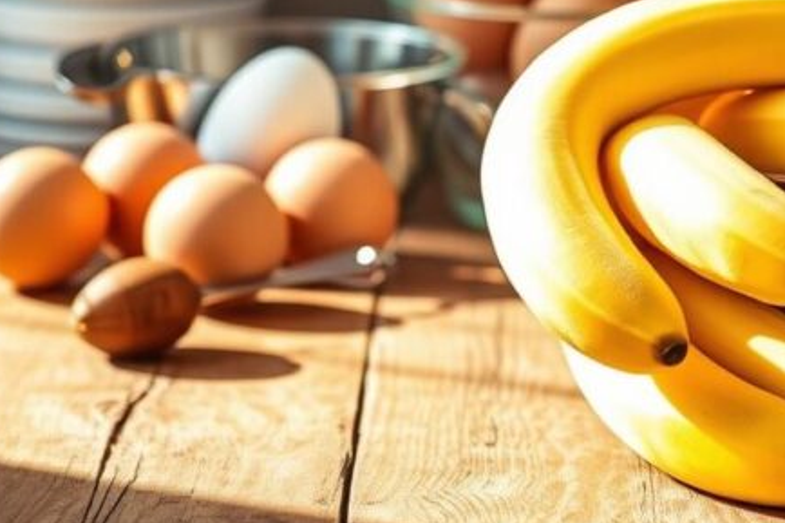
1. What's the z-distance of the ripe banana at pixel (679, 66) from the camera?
Approximately 1.18 meters.
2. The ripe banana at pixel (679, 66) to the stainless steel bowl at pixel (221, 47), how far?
Roughly 0.43 meters.
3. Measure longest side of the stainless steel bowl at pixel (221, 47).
That's around 0.17 meters.
